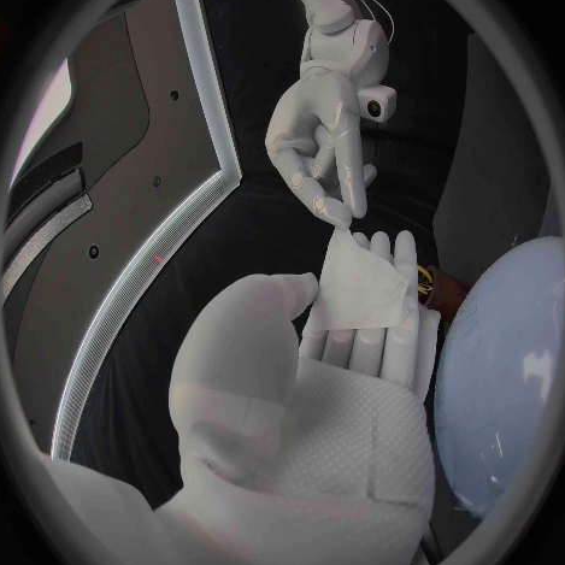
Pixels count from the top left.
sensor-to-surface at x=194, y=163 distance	43.3 inches
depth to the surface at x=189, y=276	42.5 inches
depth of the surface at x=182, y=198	44.6 inches
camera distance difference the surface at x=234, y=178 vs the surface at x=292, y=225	16.2 inches
